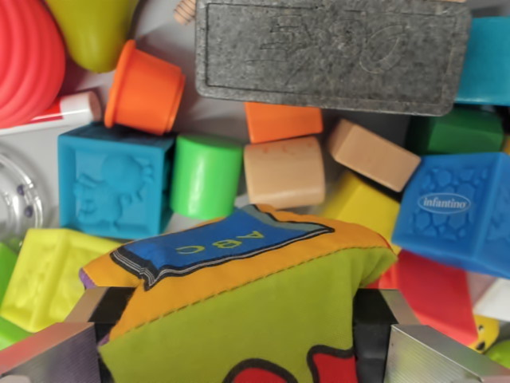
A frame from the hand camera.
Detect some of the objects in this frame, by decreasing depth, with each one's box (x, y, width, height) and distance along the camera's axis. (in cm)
- red block: [379, 251, 99, 94], 24.7 cm
- yellow rubber block: [320, 171, 81, 83], 24.0 cm
- natural wooden block: [244, 136, 81, 73], 23.8 cm
- green wooden cylinder: [170, 134, 73, 85], 23.5 cm
- natural wooden block: [328, 120, 93, 72], 22.6 cm
- blue infantino block: [58, 124, 117, 115], 22.1 cm
- orange plastic cup: [104, 40, 81, 95], 21.6 cm
- yellow rubber block: [0, 229, 120, 103], 21.6 cm
- yellow-green plastic pear: [46, 0, 93, 73], 21.5 cm
- blue infantino block: [456, 17, 54, 89], 21.1 cm
- blue infantino block: [392, 153, 118, 125], 20.6 cm

